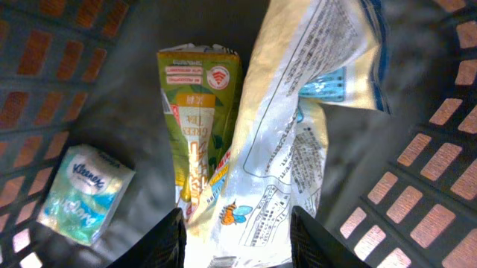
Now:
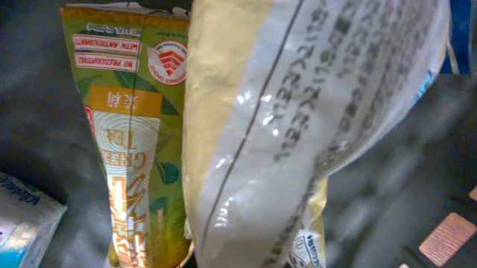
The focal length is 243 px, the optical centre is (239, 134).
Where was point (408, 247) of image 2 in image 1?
[361, 197]
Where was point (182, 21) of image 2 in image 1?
[223, 54]
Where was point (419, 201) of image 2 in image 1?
[370, 167]
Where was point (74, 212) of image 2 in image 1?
[138, 176]
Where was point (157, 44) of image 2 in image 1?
[211, 68]
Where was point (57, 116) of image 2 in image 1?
[133, 111]
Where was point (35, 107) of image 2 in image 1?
[119, 105]
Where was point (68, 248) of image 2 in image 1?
[133, 202]
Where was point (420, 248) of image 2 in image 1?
[368, 196]
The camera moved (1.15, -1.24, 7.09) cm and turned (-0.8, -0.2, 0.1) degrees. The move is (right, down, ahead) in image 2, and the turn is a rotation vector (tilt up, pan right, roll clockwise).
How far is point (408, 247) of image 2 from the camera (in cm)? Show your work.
Same point in image 1: (361, 197)
Lens distortion: small
Corrected for the turn = (361, 197) rotated by (0.8, 0.2, -0.1) degrees = (362, 193)
Disparity in y = 193 - 247 = -54 px
Pixels from centre = 193 - 134 = 59 px
Depth = (focal length * move down - pixels from centre * move ahead) / disparity = (243 * (-1.24) - 59 * 7.09) / (-54) = (-301.32 - 418.31) / (-54) = -719.63 / (-54) = 13.3 cm
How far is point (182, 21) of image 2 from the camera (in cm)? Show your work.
Same point in image 1: (223, 54)
Lens distortion: small
Corrected for the turn = (223, 54) rotated by (0.8, 0.2, -0.1) degrees = (224, 50)
Disparity in x = 224 - 182 = 42 px
Pixels from centre = 224 - 239 = -15 px
Depth = (focal length * move right - pixels from centre * move ahead) / disparity = (243 * 1.15 - (-15) * 7.09) / 42 = (279.45 - (-106.35)) / 42 = 385.8 / 42 = 9.2 cm
